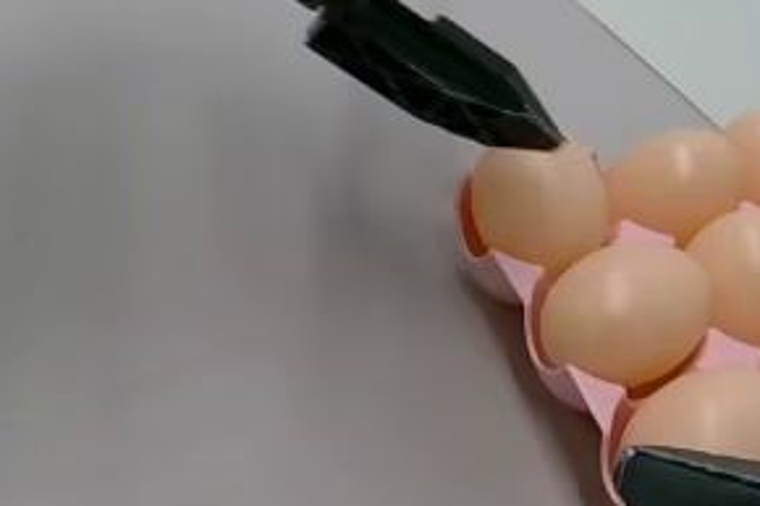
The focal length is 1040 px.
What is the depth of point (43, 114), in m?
0.35
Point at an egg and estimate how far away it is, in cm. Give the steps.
Position in the image: (625, 313)
Edges: (541, 313), (708, 313)
Size in the image = 708 - 541 = 167 px
Real size ≈ 4.7 cm
Distance from the camera = focal length × real size / size in the image = 1040 × 4.7 / 167 = 29.3 cm
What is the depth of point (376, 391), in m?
0.31
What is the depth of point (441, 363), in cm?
31.8
